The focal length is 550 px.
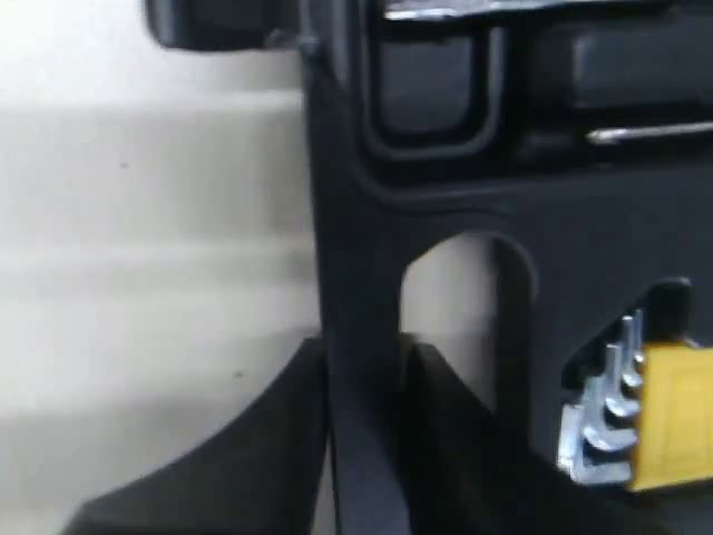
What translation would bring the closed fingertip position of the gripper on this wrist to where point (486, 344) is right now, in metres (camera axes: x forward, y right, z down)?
(0.012, 0.030, -0.010)

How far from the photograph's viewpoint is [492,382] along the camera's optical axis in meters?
0.134

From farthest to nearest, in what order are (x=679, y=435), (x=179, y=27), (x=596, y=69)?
(x=679, y=435) → (x=596, y=69) → (x=179, y=27)

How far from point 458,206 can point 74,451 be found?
0.340 feet

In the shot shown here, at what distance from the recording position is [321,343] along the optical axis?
0.367ft

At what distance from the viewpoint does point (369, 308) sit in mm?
101

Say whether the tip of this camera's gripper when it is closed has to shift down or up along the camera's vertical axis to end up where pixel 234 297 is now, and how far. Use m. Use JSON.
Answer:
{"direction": "up", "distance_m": 0.022}

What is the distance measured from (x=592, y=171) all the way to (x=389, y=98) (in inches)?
1.59

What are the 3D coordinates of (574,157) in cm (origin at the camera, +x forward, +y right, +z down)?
(10.3, 4.1, -1.7)

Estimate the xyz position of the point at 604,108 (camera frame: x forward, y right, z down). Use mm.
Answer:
(99, 44, -25)

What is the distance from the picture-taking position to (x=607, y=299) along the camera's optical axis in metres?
0.108

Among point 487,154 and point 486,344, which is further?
point 486,344

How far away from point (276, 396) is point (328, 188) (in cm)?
3.5

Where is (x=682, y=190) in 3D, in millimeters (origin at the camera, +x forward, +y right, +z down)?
(103, 61, -10)

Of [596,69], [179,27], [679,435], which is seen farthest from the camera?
[679,435]

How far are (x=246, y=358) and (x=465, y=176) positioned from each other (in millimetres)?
64

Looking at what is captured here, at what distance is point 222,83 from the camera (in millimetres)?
110

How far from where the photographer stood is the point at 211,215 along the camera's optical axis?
11.7 centimetres

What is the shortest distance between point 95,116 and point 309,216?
0.152 feet

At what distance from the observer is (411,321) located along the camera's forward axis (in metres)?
0.128

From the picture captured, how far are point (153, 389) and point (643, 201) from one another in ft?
0.360

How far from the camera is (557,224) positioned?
10.2cm

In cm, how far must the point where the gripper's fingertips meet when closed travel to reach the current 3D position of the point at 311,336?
1.9

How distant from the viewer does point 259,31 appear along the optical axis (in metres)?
0.075

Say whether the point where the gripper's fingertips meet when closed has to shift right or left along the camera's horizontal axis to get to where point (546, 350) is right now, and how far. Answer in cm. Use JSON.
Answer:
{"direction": "right", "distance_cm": 3.7}
